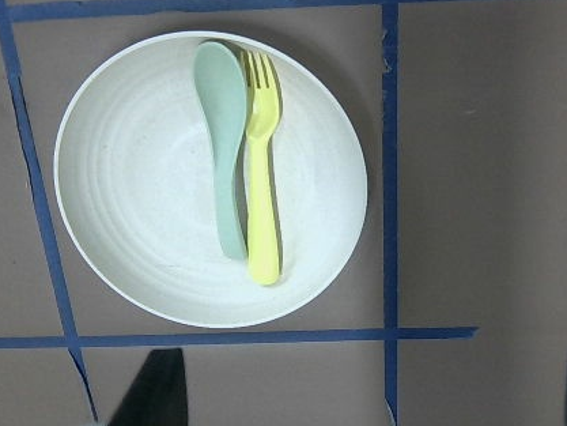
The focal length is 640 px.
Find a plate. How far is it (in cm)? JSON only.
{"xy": [132, 144], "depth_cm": 42.0}
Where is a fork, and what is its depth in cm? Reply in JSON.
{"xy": [259, 70], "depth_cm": 38.8}
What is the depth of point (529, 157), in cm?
41.4
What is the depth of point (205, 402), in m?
0.50
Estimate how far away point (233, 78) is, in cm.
38.0
